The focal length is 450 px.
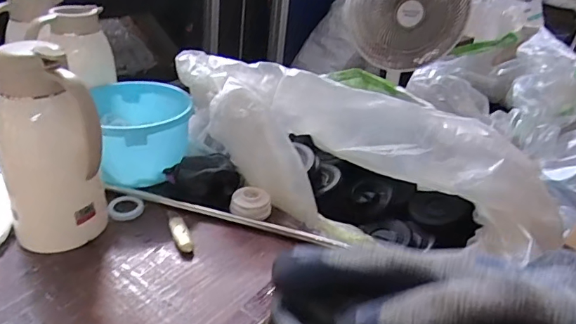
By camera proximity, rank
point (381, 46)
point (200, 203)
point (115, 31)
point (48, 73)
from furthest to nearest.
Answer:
point (115, 31)
point (381, 46)
point (200, 203)
point (48, 73)

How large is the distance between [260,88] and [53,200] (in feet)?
1.493

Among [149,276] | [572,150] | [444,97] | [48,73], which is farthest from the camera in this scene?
[444,97]

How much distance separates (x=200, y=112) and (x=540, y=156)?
3.976 feet

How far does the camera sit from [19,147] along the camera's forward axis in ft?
1.955

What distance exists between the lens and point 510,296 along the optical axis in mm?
209

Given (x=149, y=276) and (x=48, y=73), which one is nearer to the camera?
(x=48, y=73)

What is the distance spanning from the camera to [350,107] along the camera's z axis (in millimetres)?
902

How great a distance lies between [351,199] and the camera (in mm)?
1006

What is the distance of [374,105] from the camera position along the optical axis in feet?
2.883

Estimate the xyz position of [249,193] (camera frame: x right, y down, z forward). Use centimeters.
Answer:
(-6.6, 5.4, 76.8)

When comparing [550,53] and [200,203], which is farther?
[550,53]

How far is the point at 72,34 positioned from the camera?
0.825 meters

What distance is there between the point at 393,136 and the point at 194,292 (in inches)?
21.05

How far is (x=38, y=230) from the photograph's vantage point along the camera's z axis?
0.625 m

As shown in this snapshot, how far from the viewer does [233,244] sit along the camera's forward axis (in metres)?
0.698

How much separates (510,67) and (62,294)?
6.803ft

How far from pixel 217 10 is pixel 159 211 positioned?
6.356 feet

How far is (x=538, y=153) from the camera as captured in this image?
1.547 meters

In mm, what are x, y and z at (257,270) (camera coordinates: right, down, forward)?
(-44, 153, 644)

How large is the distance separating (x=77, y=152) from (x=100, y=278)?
0.570 feet

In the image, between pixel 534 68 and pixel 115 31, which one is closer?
pixel 534 68

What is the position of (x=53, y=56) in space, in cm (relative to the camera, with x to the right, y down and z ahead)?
(-29.1, -13.1, 54.4)
